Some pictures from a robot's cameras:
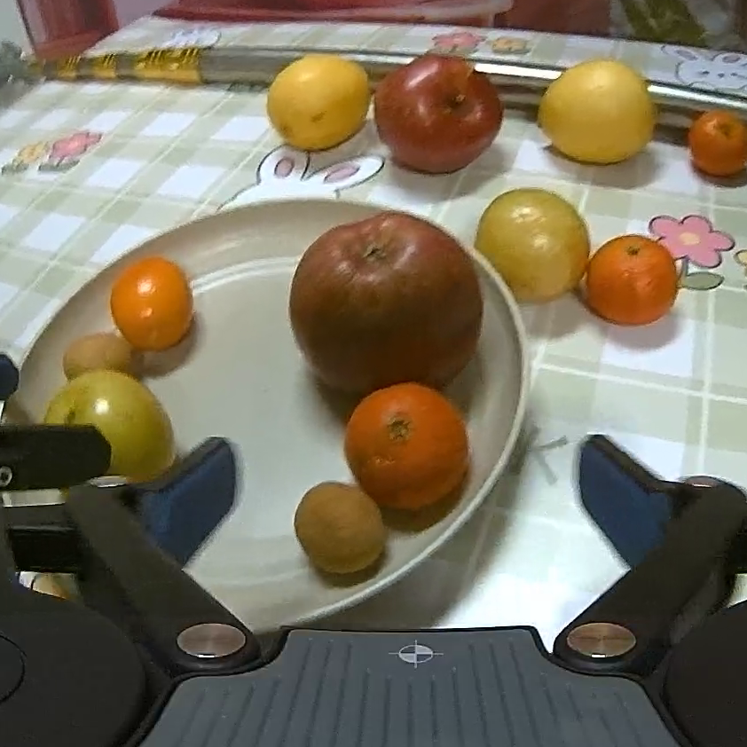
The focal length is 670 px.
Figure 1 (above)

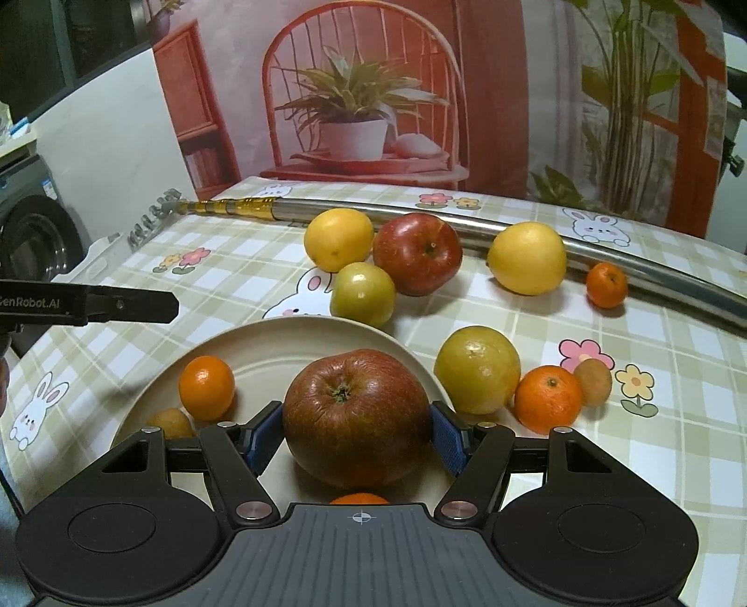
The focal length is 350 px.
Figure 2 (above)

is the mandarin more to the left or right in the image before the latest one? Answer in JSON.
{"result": "right"}

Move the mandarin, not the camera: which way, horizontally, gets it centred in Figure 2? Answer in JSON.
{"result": "right"}

